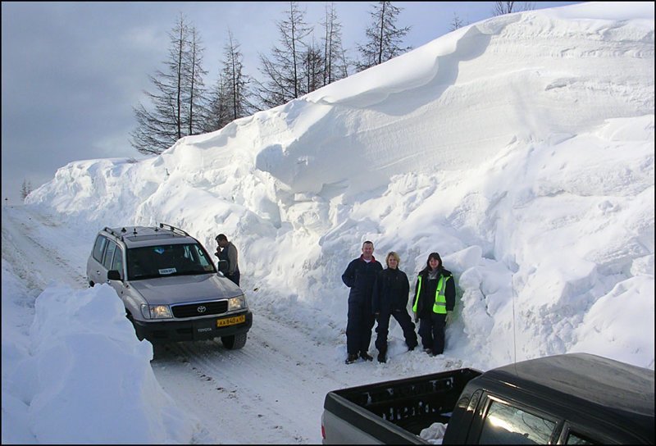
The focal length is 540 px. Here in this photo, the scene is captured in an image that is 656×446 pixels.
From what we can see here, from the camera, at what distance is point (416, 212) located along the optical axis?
406 inches

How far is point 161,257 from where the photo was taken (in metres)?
9.17

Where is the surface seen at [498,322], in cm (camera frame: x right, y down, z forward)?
(232, 136, 738)

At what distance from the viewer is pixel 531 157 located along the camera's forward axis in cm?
903

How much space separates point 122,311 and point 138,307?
7.01ft

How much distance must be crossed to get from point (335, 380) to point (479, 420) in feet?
12.9

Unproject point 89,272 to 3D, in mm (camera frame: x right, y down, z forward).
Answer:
(-4848, 1010, 10984)

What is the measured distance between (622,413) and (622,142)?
5.85 meters

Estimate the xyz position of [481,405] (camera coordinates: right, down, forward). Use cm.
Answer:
(101, 120, 354)

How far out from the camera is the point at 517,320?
7.07 m

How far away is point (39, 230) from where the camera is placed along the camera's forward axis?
2247 cm

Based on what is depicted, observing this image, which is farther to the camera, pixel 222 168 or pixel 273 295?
pixel 222 168

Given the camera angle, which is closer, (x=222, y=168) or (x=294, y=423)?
(x=294, y=423)

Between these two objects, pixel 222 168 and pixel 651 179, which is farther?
pixel 222 168

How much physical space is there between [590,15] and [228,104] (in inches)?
1027

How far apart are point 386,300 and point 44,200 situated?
31.3 m

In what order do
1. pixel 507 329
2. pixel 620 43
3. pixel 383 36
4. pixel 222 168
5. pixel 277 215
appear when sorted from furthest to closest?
pixel 383 36, pixel 222 168, pixel 277 215, pixel 620 43, pixel 507 329

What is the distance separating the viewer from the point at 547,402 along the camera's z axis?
10.8 ft

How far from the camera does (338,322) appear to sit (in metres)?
9.52

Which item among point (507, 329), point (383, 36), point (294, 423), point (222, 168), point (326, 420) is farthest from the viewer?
point (383, 36)

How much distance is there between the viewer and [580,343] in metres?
6.34

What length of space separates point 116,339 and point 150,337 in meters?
3.06

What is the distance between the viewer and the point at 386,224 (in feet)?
35.2
